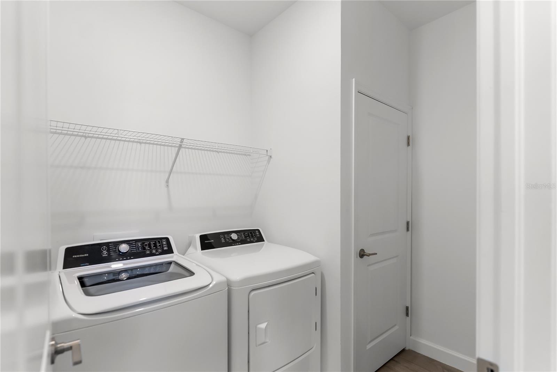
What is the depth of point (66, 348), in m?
0.599
